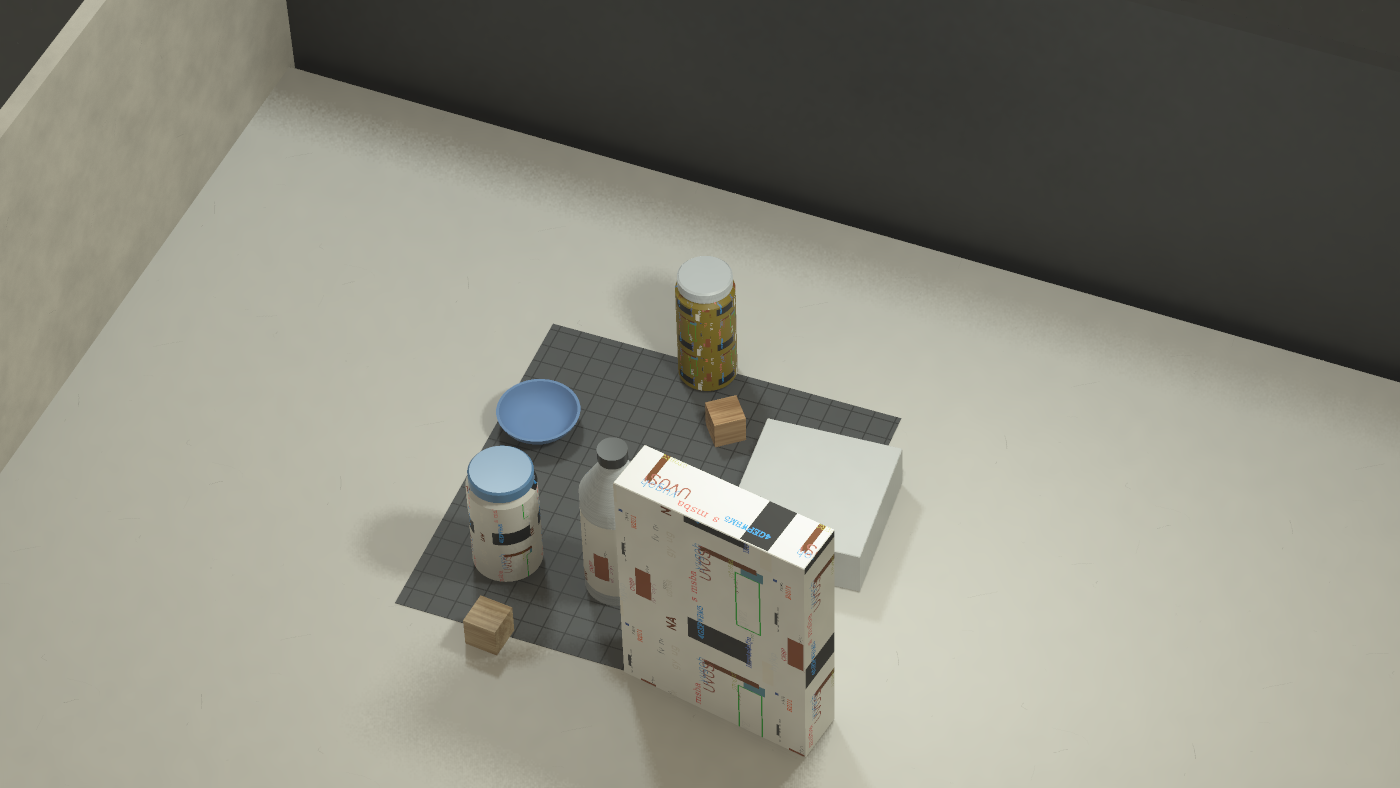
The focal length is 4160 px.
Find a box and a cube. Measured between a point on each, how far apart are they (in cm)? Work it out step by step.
Box: pixel (726, 599), depth ≈ 386.3 cm
Cube: pixel (488, 625), depth ≈ 404.3 cm
Offset in the image plane ≈ 23.3 cm
Depth offset = 404.3 - 386.3 = 18.0 cm
Straight-line distance = sqrt(offset in the image plane^2 + depth offset^2) = sqrt(23.3^2 + 18.0^2) = 29.4 cm
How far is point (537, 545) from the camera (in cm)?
410.7
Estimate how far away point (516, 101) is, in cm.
454.4
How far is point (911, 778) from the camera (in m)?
3.951
